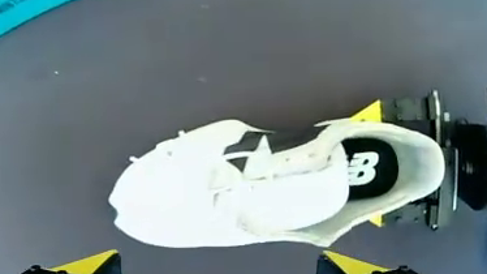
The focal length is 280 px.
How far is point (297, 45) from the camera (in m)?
0.273
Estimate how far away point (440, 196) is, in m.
0.192
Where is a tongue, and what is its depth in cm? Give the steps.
Location: (283, 202)
Edge pixels: (288, 175), (308, 225)
Apparent span = √((308 - 288)² + (225 - 175)²) = 54 px
Real span ≈ 3.7 cm
Depth = focal length × real span / apparent span = 280 × 3.7 / 54 = 19.2 cm
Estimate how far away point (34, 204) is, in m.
0.294
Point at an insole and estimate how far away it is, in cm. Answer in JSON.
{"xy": [373, 158], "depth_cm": 23.1}
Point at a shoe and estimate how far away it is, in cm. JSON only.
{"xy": [225, 184], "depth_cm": 20.1}
